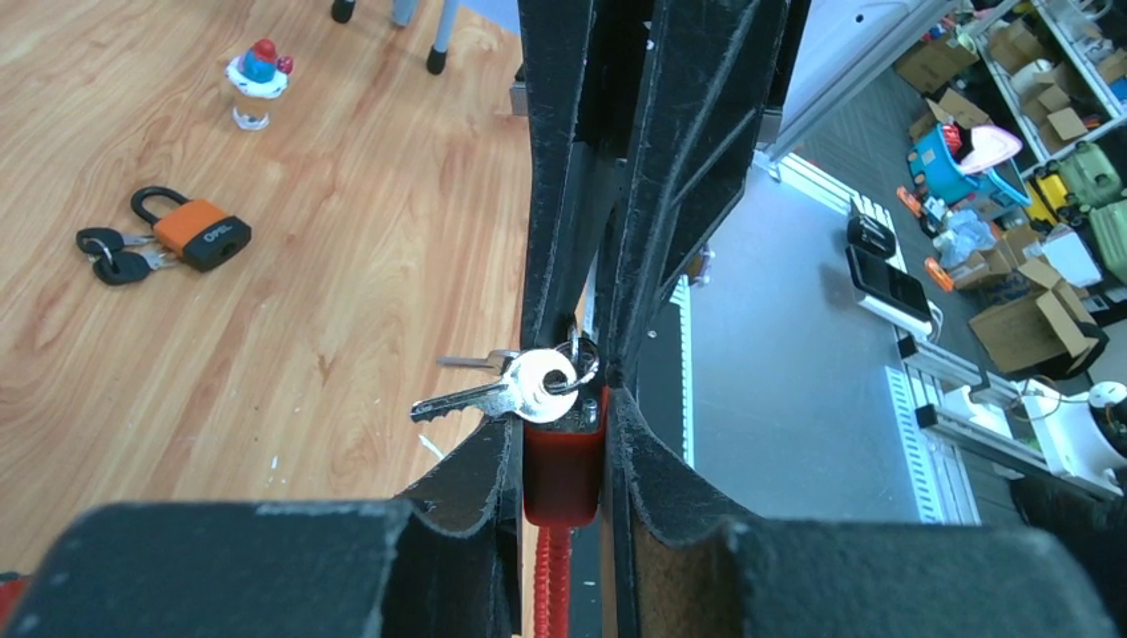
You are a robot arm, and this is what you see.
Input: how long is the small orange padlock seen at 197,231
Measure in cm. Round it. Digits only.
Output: 8
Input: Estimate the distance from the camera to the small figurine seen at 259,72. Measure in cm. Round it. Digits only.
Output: 43
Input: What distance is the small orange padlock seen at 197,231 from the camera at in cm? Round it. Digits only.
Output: 39
